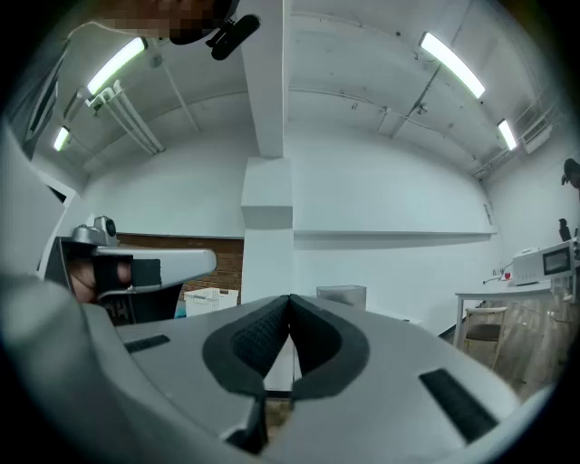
Question: Give the depth of the spot at pixel (385, 252) relative to the camera.
A) 2.17 meters
B) 1.26 meters
Answer: B

Question: Can you tell how far the spot at pixel (366, 130) is from the camera?
A) 3.27 meters
B) 1.62 meters
C) 6.63 meters
Answer: B

Question: Report the depth value at the spot at pixel (256, 221).
A) 0.67 meters
B) 1.72 meters
C) 1.07 meters
D) 2.74 meters
Answer: C

Question: what is distance of the spot at pixel (234, 201) to the camera
A) 1.24 meters
B) 0.61 meters
C) 5.07 meters
D) 2.50 meters
Answer: A

Question: How far off is the spot at pixel (324, 178) from whoever took this picture?
A) 0.37 meters
B) 0.70 meters
C) 1.31 meters
Answer: C

Question: Judging from the image, how far is the spot at pixel (256, 221) from the spot at pixel (385, 252)?
A) 2.53 meters
B) 1.32 meters
C) 9.37 meters
D) 4.87 meters
Answer: B

